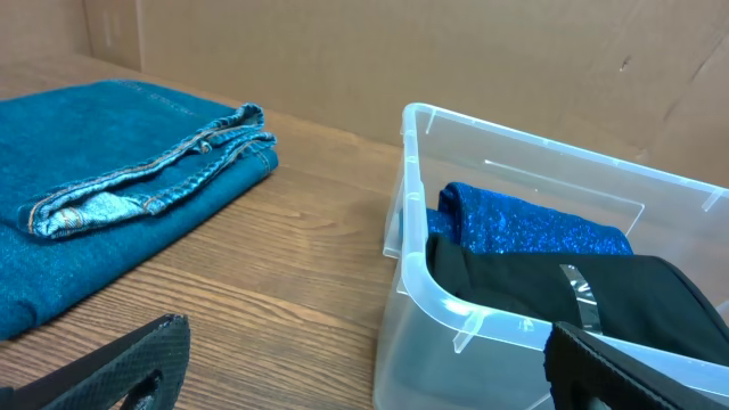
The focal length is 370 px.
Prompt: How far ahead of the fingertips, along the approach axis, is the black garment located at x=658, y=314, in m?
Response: 0.129 metres

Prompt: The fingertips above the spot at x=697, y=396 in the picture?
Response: yes

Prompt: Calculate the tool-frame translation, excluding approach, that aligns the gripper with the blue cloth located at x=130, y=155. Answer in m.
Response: left: 0.218 metres / down: 0.035 metres

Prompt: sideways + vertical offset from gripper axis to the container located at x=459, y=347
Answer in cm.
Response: right: 4.3 centimetres / down: 5.8 centimetres

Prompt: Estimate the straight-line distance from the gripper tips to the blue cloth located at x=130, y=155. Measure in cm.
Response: 33.7 centimetres

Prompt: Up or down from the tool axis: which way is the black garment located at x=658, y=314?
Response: down

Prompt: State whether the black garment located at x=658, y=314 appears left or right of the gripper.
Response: right

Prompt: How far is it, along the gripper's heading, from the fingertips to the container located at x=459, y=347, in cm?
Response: 5.0 centimetres

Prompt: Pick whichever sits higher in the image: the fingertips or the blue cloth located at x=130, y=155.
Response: the blue cloth located at x=130, y=155

